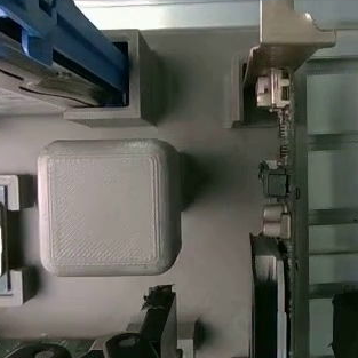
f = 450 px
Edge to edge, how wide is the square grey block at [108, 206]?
3 cm
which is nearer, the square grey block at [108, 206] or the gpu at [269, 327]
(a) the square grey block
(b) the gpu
a
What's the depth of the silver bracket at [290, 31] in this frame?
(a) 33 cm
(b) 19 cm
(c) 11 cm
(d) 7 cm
c
